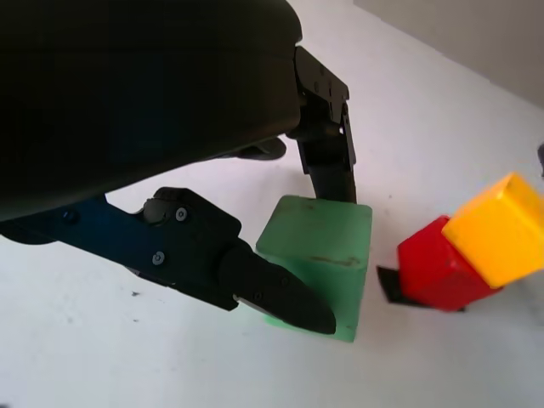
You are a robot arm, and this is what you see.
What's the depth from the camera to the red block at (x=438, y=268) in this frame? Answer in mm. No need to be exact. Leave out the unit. 226
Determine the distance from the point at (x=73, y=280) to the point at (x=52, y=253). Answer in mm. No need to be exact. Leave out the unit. 18
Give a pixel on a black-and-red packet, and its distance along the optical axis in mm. Black-and-red packet not visible.
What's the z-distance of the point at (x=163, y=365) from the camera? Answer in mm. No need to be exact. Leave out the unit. 157
